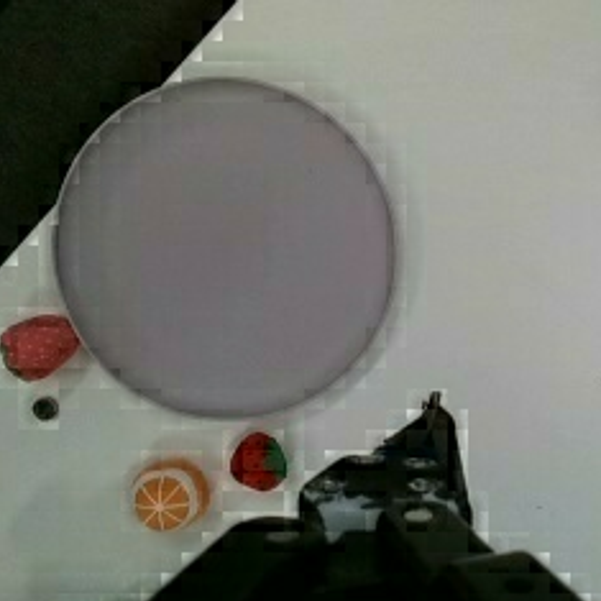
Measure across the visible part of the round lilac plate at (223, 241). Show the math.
True size ~ 22.8 cm
Edges: (225, 78), (225, 415)
Apparent size = 415 - 78 = 337 px
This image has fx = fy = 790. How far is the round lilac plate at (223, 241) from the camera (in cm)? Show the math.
Depth = focal length * true size / apparent size = 790 * 22.8 / 337 = 53.4 cm
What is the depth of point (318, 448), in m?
0.558
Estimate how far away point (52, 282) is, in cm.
55.5
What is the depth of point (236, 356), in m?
0.538
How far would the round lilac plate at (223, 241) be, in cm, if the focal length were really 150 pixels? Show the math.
Depth = focal length * true size / apparent size = 150 * 22.8 / 337 = 10.1 cm
